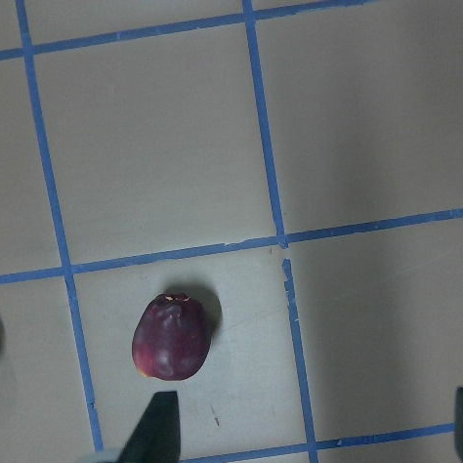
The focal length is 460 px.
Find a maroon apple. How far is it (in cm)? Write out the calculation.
Position in the image: (171, 344)
Edges: (171, 294), (171, 380)
Apparent size = 380 - 294 = 86 px
Actual size: about 8.5 cm
Depth = focal length * actual size / apparent size = 460 * 8.5 / 86 = 45.5 cm
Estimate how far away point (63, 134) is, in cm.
47.1
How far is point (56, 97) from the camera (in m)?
0.47
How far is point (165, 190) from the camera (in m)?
0.48
